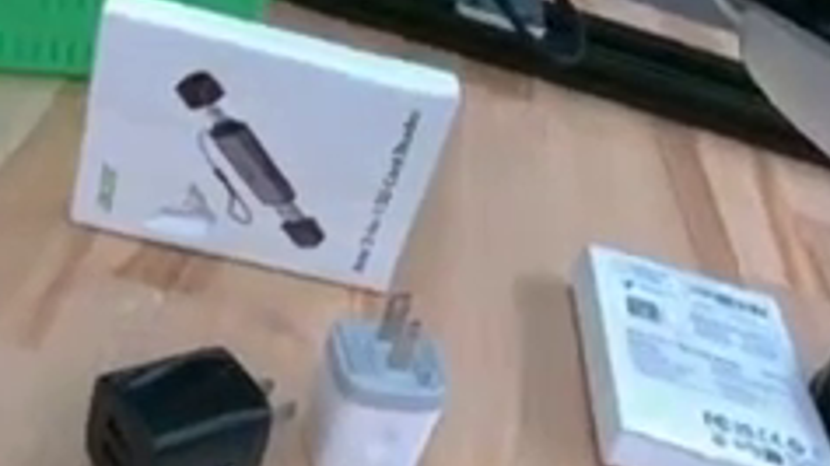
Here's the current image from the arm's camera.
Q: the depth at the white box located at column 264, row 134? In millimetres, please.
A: 376
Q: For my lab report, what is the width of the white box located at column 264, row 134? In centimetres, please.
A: 11.4
